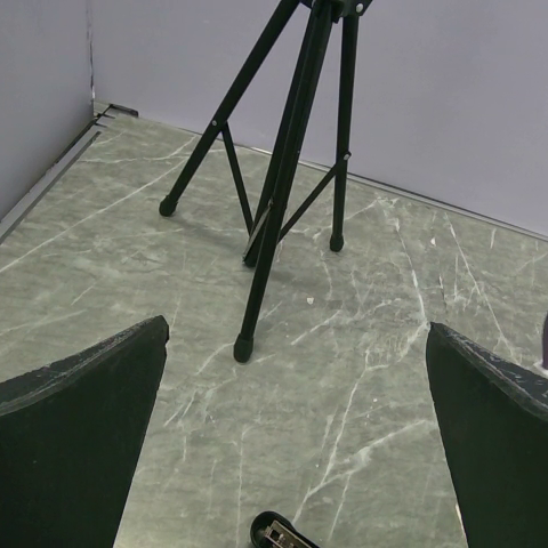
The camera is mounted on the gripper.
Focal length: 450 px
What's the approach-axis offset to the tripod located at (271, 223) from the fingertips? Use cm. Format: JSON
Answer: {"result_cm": 19}
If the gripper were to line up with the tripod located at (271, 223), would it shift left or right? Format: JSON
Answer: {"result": "left"}
